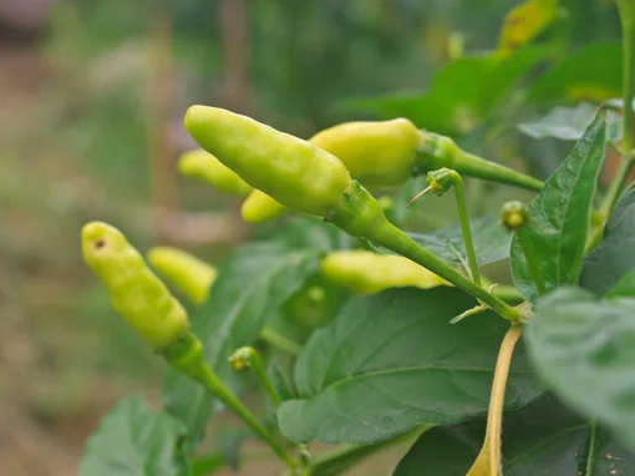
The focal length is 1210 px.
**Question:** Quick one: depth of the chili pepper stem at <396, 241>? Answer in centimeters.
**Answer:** 20.5 cm.

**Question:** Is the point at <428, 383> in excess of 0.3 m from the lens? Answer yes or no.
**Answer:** No.

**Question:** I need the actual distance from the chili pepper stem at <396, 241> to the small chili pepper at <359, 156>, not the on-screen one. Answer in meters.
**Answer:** 0.033 m.

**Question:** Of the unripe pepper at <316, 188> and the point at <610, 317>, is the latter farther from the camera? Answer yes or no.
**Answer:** No.

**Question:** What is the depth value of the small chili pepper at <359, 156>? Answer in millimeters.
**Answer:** 234 mm.

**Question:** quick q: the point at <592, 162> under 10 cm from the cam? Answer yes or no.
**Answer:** No.

